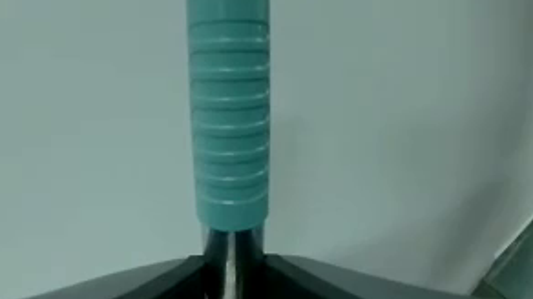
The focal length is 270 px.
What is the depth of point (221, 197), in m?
0.089
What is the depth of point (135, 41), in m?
0.204
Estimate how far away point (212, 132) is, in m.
0.085
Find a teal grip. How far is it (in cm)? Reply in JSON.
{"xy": [229, 30], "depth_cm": 7.7}
